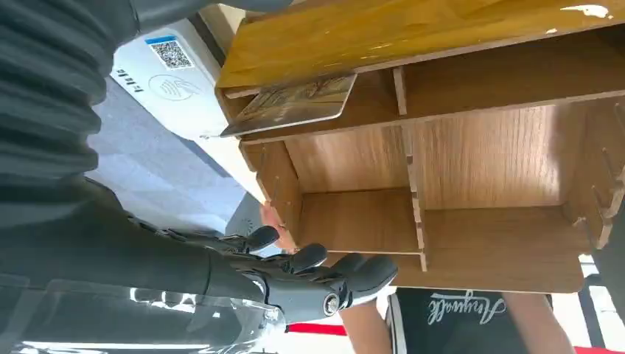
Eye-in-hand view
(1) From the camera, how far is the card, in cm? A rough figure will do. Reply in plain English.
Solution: It's 15 centimeters away.
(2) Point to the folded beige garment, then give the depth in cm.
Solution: I can't answer that: there isn't a folded beige garment in the photo.
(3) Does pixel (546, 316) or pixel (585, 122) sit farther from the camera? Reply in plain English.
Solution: Pixel (546, 316) is further away.
